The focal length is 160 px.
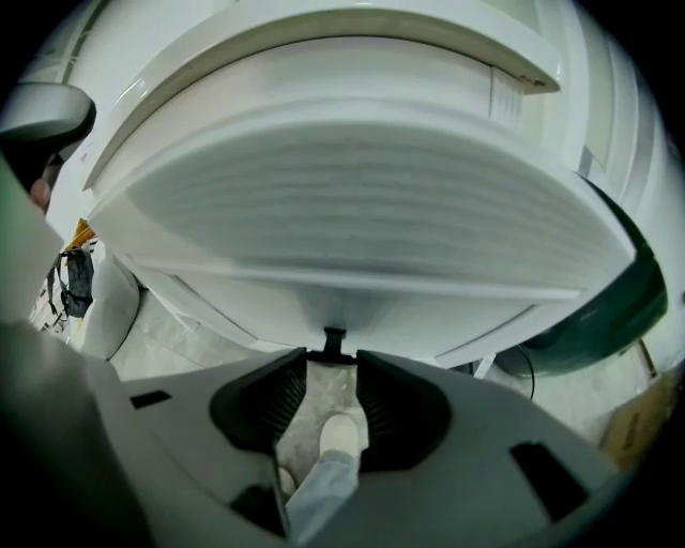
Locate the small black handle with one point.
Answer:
(333,344)

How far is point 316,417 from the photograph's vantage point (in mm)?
424

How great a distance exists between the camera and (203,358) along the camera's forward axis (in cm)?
54.8

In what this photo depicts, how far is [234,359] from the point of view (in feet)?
1.858

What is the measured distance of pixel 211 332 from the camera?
62.7cm

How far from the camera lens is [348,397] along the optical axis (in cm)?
47.3

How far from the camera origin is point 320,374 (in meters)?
0.542

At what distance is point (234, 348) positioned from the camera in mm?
588
